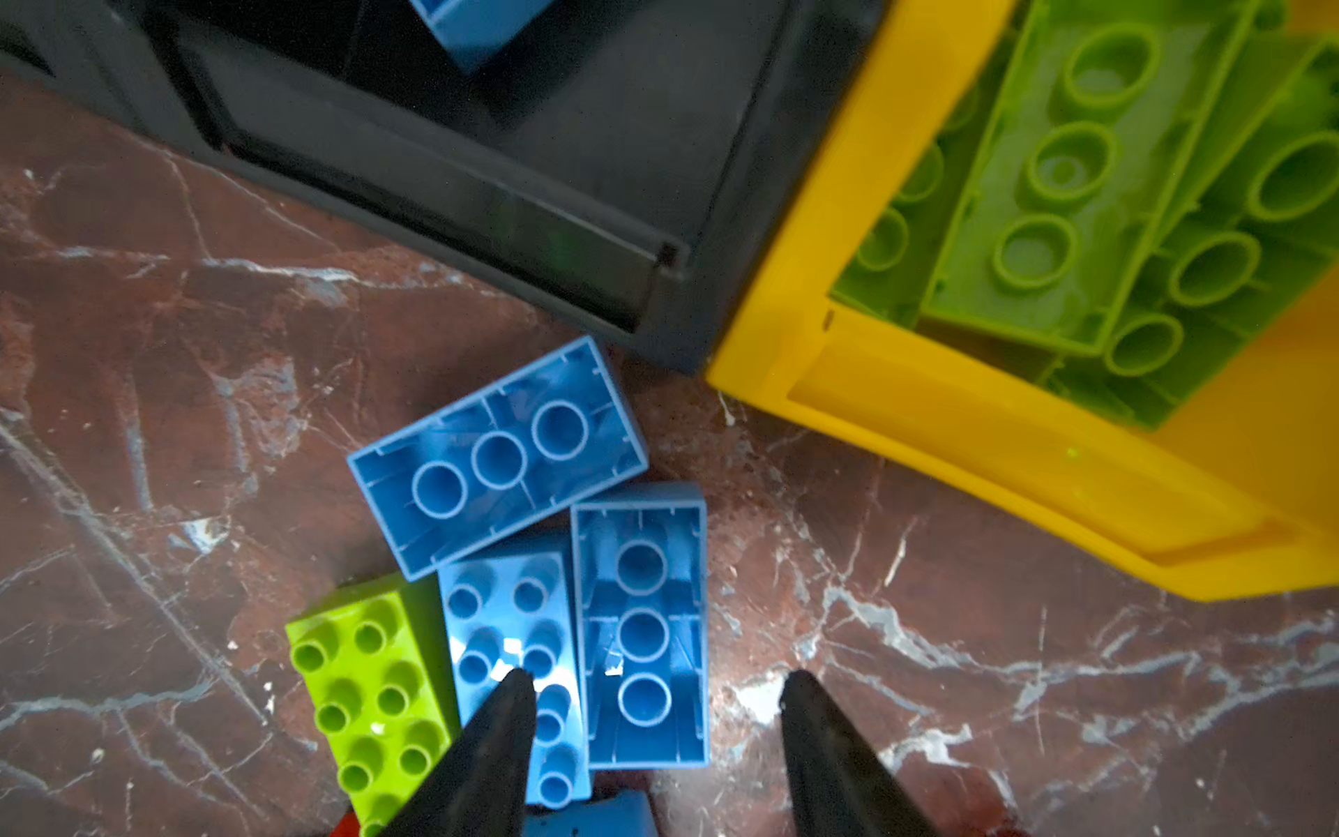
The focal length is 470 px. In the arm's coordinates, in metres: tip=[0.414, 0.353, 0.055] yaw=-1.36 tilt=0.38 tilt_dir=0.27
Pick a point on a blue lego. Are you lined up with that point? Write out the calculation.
Blue lego: at (532, 443)
Going straight down, the gripper lands at: (658, 632)
Offset right in the image ≈ -0.031 m
Offset up in the image ≈ 0.043 m
Image right, in the arm's axes = (cos(yaw), sin(yaw)) = (cos(-1.36), sin(-1.36)) = (0.209, -0.978)
Image up, in the arm's axes = (-sin(yaw), cos(yaw)) = (0.978, 0.209)
Move = offset right · image right + offset up · image up = -0.031 · (0.209, -0.978) + 0.043 · (0.978, 0.209) = (0.036, 0.039) m
Goal = tip + move = (0.414, 0.353) + (0.036, 0.039) = (0.450, 0.392) m
Length of the move = √(0.036² + 0.039²) = 0.053 m
Lined up (within 0.02 m)? 0.053 ≥ 0.02, so no
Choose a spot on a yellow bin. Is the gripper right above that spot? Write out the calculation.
Yellow bin: at (1206, 503)
Going straight down, the gripper lands at: (658, 632)
Offset right in the image ≈ 0.101 m
Offset up in the image ≈ 0.037 m
Image right, in the arm's axes = (cos(yaw), sin(yaw)) = (cos(-1.36), sin(-1.36)) = (0.209, -0.978)
Image up, in the arm's axes = (-sin(yaw), cos(yaw)) = (0.978, 0.209)
Move = offset right · image right + offset up · image up = 0.101 · (0.209, -0.978) + 0.037 · (0.978, 0.209) = (0.057, -0.091) m
Goal = tip + move = (0.414, 0.353) + (0.057, -0.091) = (0.471, 0.262) m
Length of the move = √(0.057² + (-0.091)²) = 0.107 m
Lined up (within 0.02 m)? 0.107 ≥ 0.02, so no
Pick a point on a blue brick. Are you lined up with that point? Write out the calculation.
Blue brick: at (509, 588)
Going straight down, the gripper lands at: (658, 632)
Offset right in the image ≈ -0.038 m
Offset up in the image ≈ 0.009 m
Image right, in the arm's axes = (cos(yaw), sin(yaw)) = (cos(-1.36), sin(-1.36)) = (0.209, -0.978)
Image up, in the arm's axes = (-sin(yaw), cos(yaw)) = (0.978, 0.209)
Move = offset right · image right + offset up · image up = -0.038 · (0.209, -0.978) + 0.009 · (0.978, 0.209) = (0.001, 0.039) m
Goal = tip + move = (0.414, 0.353) + (0.001, 0.039) = (0.415, 0.392) m
Length of the move = √(0.001² + 0.039²) = 0.039 m
Lined up (within 0.02 m)? 0.039 ≥ 0.02, so no
